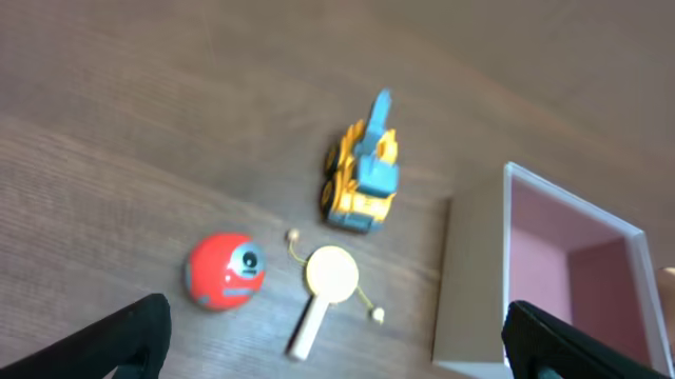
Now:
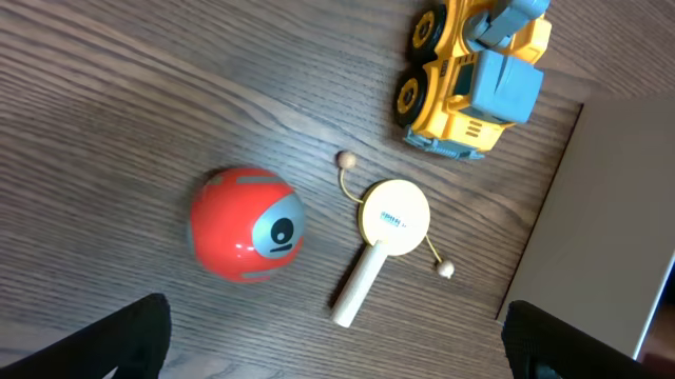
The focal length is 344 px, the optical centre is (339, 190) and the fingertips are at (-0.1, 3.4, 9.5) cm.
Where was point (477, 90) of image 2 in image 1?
[360, 174]
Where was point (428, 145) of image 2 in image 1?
[344, 219]
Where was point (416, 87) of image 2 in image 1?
[330, 186]
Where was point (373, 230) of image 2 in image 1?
[317, 281]
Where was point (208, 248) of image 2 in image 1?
[200, 279]
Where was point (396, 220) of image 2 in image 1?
[332, 274]
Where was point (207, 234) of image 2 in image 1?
[200, 269]
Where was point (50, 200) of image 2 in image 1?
[88, 267]
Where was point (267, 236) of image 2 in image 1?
[240, 261]
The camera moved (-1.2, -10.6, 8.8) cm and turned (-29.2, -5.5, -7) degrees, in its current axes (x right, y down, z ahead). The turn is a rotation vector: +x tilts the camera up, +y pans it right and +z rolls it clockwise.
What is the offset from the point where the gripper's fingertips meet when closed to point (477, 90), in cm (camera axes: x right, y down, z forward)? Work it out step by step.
Match in image 1: (360, 174)
Lens distortion: small
Corrected for the turn = (360, 174) rotated by (29.2, 5.5, 7) degrees = (415, -19)
Shift in y = -19 - 90 = -109 px
Pixels from centre = -19 - 190 = -209 px
Depth = (focal length · move down - pixels from centre · move ahead) / shift = (344 · (-10.6) - (-209) · 8.8) / (-109) = (-3646.4 - (-1839.2)) / (-109) = -1807.2 / (-109) = 16.6 cm
Right of the camera = (x - centre x) · depth / focal length = (477 - 339) · 16.6 / 344 = 6.7 cm
Down from the camera = (y - centre y) · depth / focal length = (90 - 190) · 16.6 / 344 = -4.8 cm
From the fingertips = (right, down, depth) - fingertips = (6.7, -4.8, 16.6) - (-0.1, 3.4, 9.5) = (6.8, -8.2, 7.1) cm
Between the fingers? no
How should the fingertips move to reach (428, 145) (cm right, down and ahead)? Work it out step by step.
Match in image 1: (344, 219)
Lens distortion: small
Corrected for the turn = (344, 219) rotated by (29.2, 5.5, 7) degrees = (388, 37)
Shift in y = 37 - 145 = -108 px
Pixels from centre = 37 - 190 = -153 px
Depth = (focal length · move down - pixels from centre · move ahead) / shift = (344 · (-10.6) - (-153) · 8.8) / (-108) = (-3646.4 - (-1346.4)) / (-108) = -2300 / (-108) = 21.3 cm
Right of the camera = (x - centre x) · depth / focal length = (428 - 339) · 21.3 / 344 = 5.5 cm
Down from the camera = (y - centre y) · depth / focal length = (145 - 190) · 21.3 / 344 = -2.8 cm
From the fingertips = (right, down, depth) - fingertips = (5.5, -2.8, 21.3) - (-0.1, 3.4, 9.5) = (5.6, -6.2, 11.8) cm
Between the fingers? no
